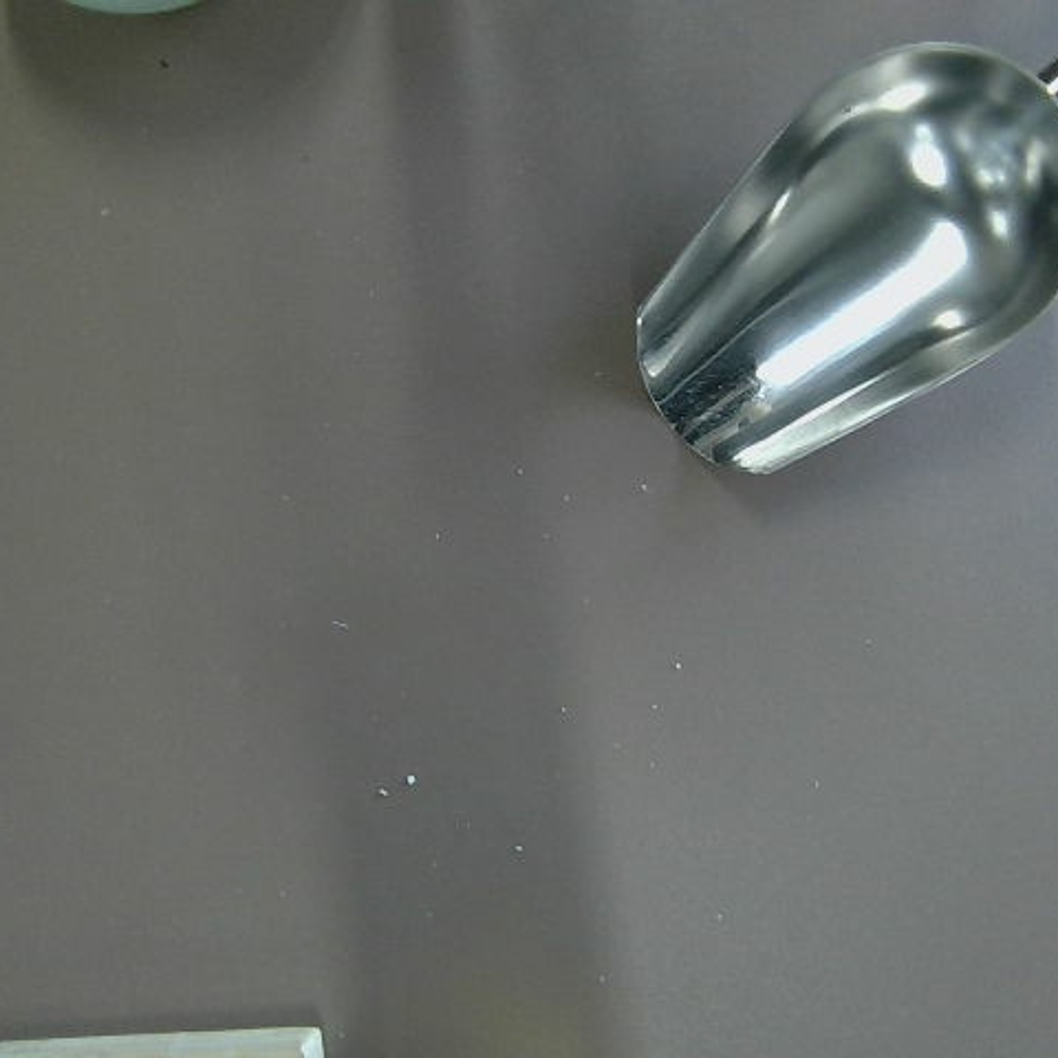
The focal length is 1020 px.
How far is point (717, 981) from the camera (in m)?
0.349
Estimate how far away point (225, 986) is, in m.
0.364
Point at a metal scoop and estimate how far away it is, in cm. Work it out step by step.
Pixel: (865, 254)
Endpoints: (823, 92), (1041, 310)
Size in the image = √((1041 - 823)² + (310 - 92)²) = 308 px
True size ≈ 9.5 cm
Distance from the camera = focal length × true size / size in the image = 1020 × 9.5 / 308 = 31.5 cm
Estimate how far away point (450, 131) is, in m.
0.363
